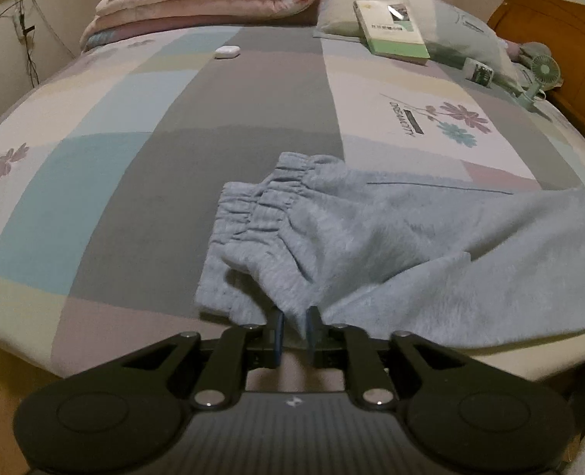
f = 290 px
Tell me if the gathered elastic cuffs located at <266, 194> is beyond 11cm from the camera. Return JSON. Answer: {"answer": true}
the camera and the bed located at <105, 186> less than 46cm apart? Return JSON. Answer: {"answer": true}
What's the range from the camera to the book located at <389, 29>, in cm? Round it. Return JSON. Answer: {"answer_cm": 60}
How much extra distance from the camera does the spot at <203, 65> have compared with the light blue fleece trousers located at <374, 236>, in cm? Round it. Return JSON. Answer: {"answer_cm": 30}
